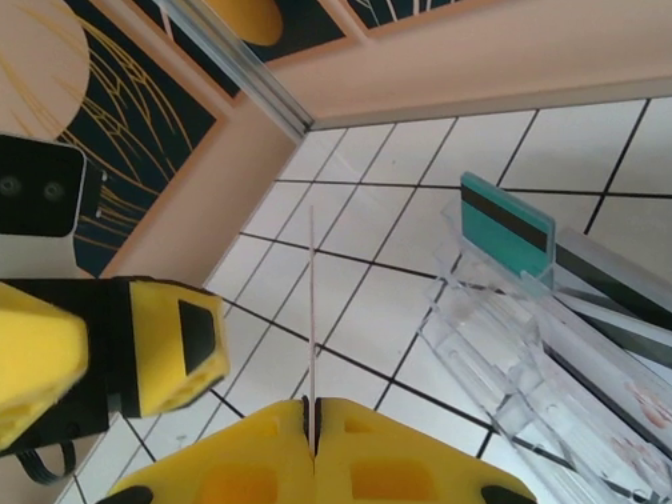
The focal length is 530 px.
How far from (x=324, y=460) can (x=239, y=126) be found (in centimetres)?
83.3

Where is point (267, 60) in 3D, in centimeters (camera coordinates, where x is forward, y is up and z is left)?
(80.7, 29.8, 10.7)

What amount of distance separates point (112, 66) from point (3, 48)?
0.138 m

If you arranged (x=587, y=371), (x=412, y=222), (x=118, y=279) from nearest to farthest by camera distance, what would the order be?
(x=118, y=279) → (x=587, y=371) → (x=412, y=222)

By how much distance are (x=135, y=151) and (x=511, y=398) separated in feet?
2.042

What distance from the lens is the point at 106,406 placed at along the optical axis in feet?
0.730

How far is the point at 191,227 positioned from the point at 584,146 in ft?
1.884

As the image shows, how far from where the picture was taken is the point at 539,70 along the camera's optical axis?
0.528 meters

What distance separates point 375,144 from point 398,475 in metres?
0.640

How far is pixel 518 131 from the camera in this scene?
52.6 cm

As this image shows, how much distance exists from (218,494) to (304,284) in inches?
21.15

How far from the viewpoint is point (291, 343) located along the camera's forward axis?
1.841 ft

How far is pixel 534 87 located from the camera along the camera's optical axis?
543 mm

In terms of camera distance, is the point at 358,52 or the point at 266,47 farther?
the point at 266,47

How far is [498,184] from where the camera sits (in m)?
0.502

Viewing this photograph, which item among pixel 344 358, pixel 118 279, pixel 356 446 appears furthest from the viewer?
pixel 344 358

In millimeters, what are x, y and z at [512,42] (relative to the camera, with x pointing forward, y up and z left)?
(521, 207, -173)

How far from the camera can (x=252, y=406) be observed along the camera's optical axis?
0.543m

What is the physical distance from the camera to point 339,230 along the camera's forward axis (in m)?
0.625

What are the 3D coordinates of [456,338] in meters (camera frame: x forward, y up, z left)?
(0.431, -0.069, -0.096)

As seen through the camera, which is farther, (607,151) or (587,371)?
(607,151)

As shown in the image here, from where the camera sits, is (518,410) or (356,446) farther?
(518,410)

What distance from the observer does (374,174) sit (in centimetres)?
65.0
